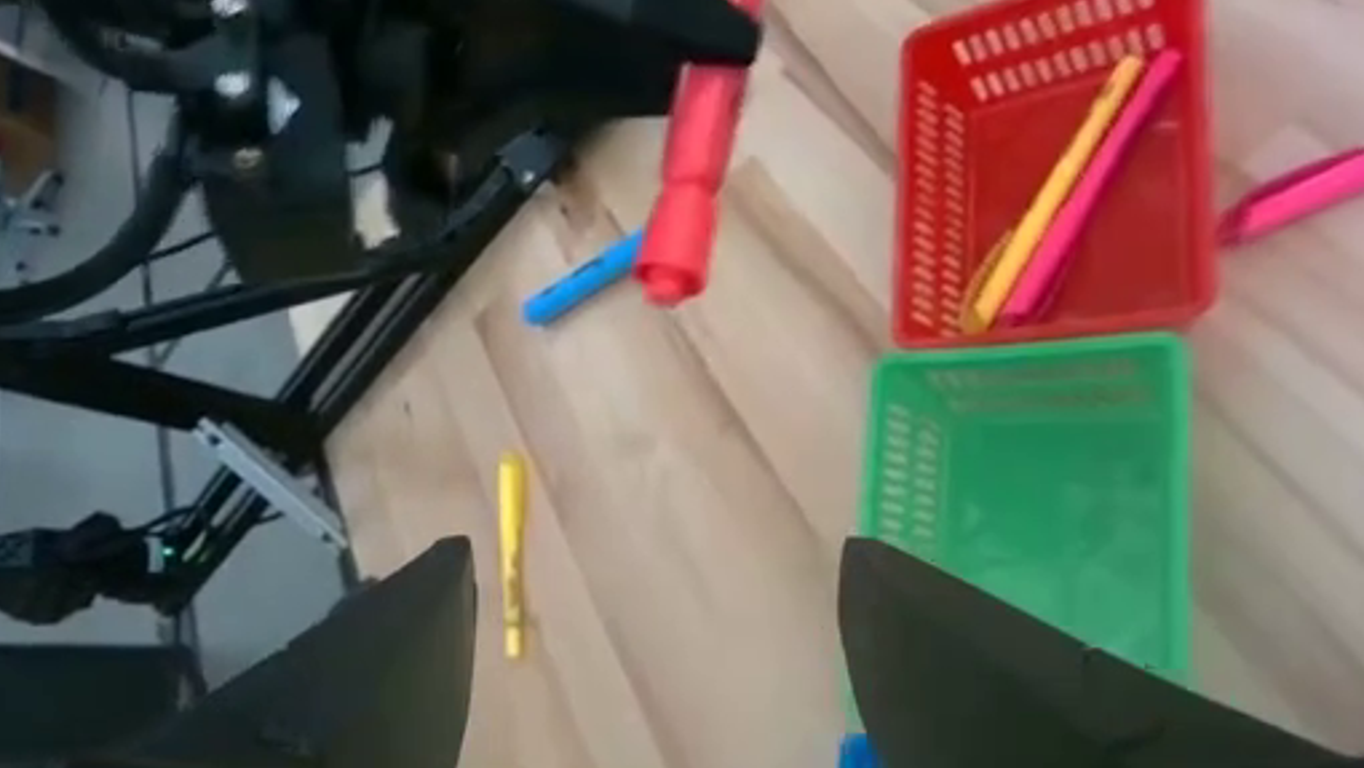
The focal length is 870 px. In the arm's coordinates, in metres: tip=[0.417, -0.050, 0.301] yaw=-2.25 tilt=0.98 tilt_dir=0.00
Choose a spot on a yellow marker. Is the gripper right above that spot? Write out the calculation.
Yellow marker: at (1006, 266)
Spot straight below the gripper: (1169, 681)
Offset right in the image ≈ -0.024 m
Offset up in the image ≈ 0.178 m
Image right, in the arm's axes = (cos(yaw), sin(yaw)) = (cos(-2.25), sin(-2.25)) = (-0.628, -0.778)
Image up, in the arm's axes = (-sin(yaw), cos(yaw)) = (0.778, -0.628)
Move = offset right * image right + offset up * image up = -0.024 * (-0.628, -0.778) + 0.178 * (0.778, -0.628) = (0.154, -0.093) m
Target = tip + move = (0.417, -0.050) + (0.154, -0.093) = (0.571, -0.143) m
Distance to move = sqrt(0.154^2 + (-0.093)^2) = 0.180 m
Lined up (within 0.02 m)? 0.180 >= 0.02, so no
